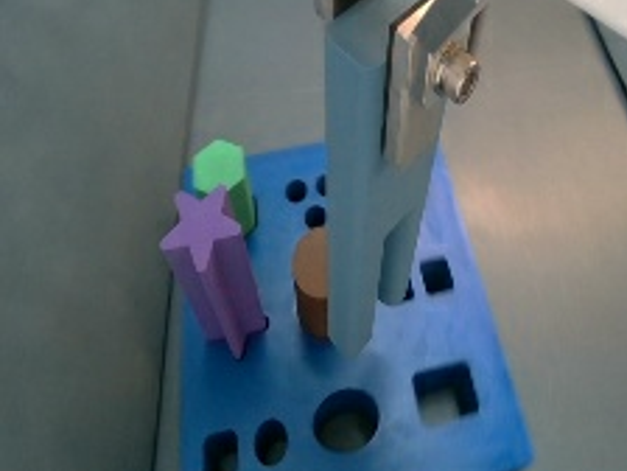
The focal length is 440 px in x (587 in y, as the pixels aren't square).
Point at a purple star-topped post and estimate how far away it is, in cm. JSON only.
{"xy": [208, 256], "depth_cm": 23.4}
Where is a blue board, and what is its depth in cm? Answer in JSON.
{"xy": [270, 435], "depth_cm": 31.4}
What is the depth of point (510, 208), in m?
0.43
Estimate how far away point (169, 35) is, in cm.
48.3
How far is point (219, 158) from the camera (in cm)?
32.6
